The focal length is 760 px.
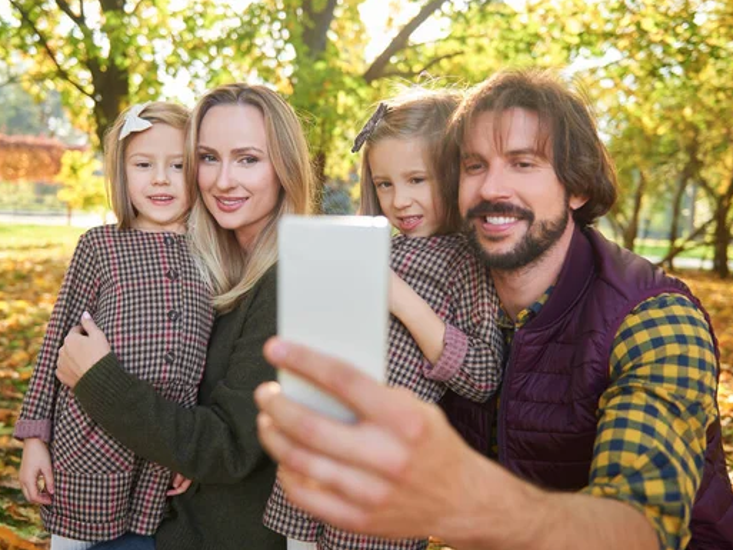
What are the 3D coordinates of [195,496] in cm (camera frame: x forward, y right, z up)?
(228, -52, -67)

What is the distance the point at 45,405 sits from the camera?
2.38 m

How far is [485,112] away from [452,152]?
0.69ft

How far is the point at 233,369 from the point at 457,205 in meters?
0.87

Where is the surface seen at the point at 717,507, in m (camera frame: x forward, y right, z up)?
(2.05, 0.94, -0.62)

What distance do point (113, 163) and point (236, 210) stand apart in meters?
0.59

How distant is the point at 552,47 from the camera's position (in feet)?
30.2

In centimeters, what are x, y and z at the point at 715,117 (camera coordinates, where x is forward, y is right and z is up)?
(1731, 784, 354)

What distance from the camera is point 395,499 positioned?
3.15 ft

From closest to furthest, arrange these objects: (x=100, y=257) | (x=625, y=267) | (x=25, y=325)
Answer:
(x=625, y=267) < (x=100, y=257) < (x=25, y=325)

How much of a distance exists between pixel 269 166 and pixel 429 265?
0.64 metres

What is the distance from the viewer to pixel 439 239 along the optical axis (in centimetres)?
233

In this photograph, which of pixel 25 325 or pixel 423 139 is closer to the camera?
pixel 423 139

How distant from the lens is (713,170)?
24.2 metres

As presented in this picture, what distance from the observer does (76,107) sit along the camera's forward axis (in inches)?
489

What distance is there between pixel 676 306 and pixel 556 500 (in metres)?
0.81

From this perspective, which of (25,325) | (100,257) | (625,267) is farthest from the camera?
(25,325)

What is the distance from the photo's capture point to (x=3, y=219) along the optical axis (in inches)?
1454

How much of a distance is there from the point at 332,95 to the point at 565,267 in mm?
6053

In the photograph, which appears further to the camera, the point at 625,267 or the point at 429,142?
the point at 429,142

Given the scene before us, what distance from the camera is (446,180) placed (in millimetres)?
2447

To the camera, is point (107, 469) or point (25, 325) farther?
point (25, 325)

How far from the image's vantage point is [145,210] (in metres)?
2.61
